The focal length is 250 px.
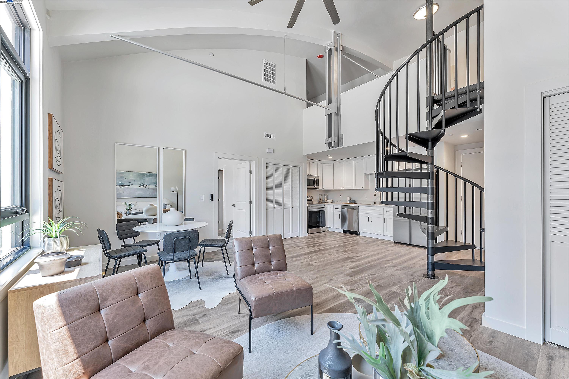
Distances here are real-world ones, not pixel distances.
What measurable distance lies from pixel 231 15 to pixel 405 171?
354 cm

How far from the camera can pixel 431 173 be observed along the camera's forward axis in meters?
3.49

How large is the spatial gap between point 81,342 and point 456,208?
4985mm

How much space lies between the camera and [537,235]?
6.62 ft

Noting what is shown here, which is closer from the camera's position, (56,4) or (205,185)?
(56,4)

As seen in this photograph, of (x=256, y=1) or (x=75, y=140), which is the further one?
(x=75, y=140)

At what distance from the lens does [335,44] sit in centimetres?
501

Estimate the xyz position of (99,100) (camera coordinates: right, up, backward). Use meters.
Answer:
(-3.05, 1.46, -4.05)

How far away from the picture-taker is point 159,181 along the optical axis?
15.1 feet

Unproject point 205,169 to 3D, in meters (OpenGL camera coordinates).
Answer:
(-1.65, 0.42, -5.15)

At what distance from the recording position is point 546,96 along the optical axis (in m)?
2.02

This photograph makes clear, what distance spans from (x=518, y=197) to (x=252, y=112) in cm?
509

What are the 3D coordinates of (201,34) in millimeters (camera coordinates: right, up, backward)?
(-1553, 2896, -4602)

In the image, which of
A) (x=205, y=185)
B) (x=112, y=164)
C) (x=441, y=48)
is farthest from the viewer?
(x=205, y=185)

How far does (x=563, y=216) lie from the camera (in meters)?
1.96

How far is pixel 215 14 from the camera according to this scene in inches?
144

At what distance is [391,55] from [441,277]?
16.2 ft

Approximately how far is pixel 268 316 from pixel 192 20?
402cm

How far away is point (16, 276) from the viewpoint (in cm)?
165

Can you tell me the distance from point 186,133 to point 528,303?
534 cm

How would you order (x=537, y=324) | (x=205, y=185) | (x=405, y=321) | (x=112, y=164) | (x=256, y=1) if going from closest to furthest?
(x=405, y=321) → (x=537, y=324) → (x=256, y=1) → (x=112, y=164) → (x=205, y=185)

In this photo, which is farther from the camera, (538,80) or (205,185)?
(205,185)

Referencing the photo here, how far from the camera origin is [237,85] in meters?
5.65
